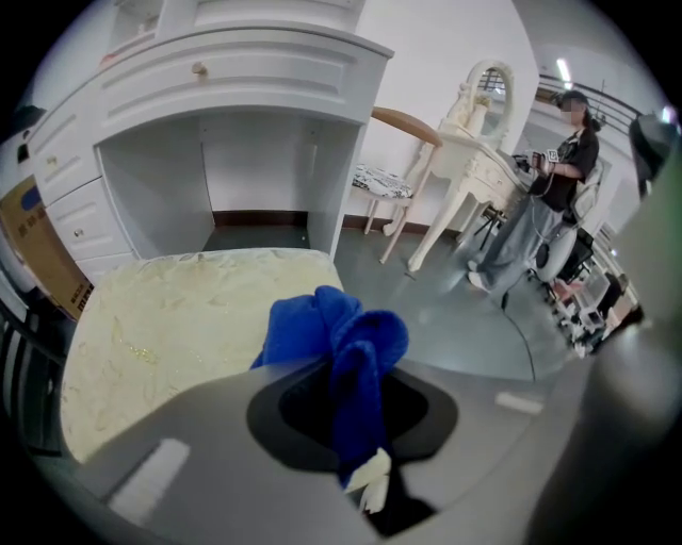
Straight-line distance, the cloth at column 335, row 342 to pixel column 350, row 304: 2.5 cm.
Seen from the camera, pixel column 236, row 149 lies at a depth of 58.6 cm.
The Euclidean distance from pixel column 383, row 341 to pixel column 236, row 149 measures 98.9 cm.
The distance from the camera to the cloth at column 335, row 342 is 8.8 cm.
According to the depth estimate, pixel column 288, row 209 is 91.8 cm from the camera.
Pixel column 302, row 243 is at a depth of 88.9 cm.
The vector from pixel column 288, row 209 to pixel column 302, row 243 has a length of 24.7 cm.
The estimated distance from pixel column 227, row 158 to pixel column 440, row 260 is 150.2 cm.
